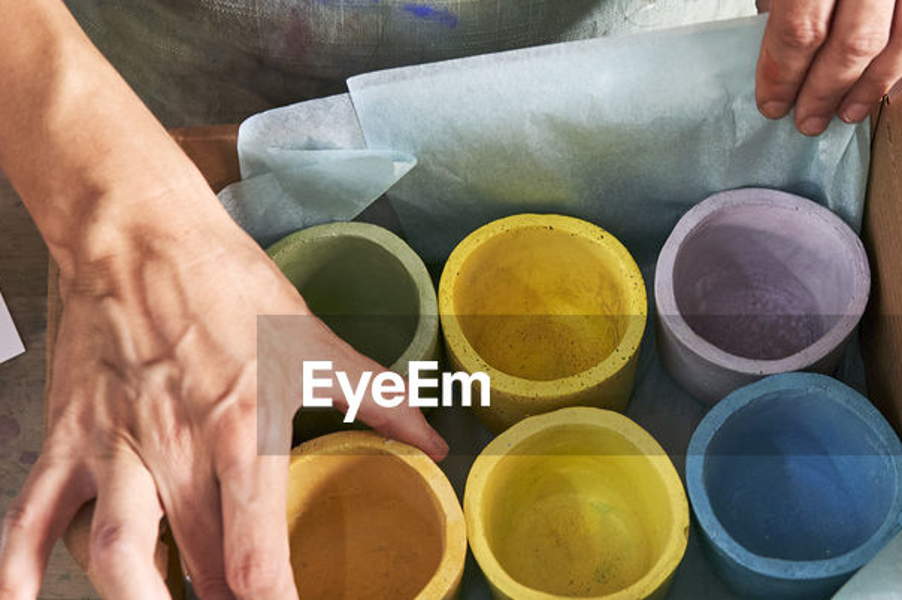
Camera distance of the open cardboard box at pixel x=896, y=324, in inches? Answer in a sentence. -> It's roughly 19.8 in from the lens.
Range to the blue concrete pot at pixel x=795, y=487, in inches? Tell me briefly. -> Close to 21.8 in.
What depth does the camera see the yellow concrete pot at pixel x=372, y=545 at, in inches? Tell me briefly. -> About 21.3 in from the camera.
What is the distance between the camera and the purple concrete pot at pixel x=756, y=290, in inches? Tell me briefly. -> 23.2 in, roughly.
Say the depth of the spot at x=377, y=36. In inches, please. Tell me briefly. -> Approximately 23.0 in.
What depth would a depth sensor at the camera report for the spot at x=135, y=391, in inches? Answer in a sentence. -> The depth is 18.8 in.
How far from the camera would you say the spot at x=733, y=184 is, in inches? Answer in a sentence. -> The camera is 21.6 in from the spot at x=733, y=184.
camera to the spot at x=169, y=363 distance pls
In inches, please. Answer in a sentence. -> Its depth is about 18.8 in.
